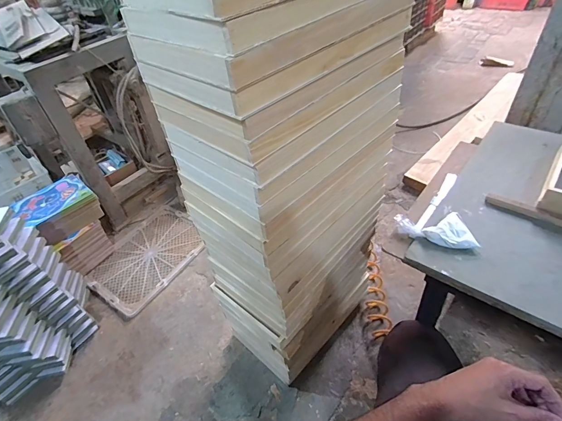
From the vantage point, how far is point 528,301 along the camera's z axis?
0.587 m

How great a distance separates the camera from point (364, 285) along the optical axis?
1083 millimetres

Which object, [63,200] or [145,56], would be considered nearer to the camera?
[145,56]

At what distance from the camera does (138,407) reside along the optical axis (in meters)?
0.940

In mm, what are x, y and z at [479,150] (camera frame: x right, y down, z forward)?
(522, -160, 900)

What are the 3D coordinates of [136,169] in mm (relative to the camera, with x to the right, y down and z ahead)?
(-663, -190, 1492)

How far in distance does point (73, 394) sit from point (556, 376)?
1387mm

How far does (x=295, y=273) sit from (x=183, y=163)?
0.302 metres

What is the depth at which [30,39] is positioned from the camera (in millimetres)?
1034

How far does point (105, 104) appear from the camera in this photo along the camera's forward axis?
1.506 metres

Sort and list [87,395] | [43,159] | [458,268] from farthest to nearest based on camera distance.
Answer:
[43,159]
[87,395]
[458,268]

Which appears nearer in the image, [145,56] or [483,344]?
[145,56]

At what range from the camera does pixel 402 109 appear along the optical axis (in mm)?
1975

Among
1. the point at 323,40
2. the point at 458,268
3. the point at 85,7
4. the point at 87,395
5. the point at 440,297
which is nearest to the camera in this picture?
the point at 323,40

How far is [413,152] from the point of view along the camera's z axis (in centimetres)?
167.1

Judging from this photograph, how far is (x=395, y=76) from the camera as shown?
0.624m

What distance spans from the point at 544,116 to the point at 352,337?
1195 millimetres

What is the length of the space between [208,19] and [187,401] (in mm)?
978

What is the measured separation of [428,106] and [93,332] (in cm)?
204.5

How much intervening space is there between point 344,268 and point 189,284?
64.7 centimetres

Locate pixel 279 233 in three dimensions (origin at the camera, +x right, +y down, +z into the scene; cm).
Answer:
(-0.4, 3.8, 54.4)

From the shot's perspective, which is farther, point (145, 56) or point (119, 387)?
point (119, 387)

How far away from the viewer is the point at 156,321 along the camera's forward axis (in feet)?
3.742
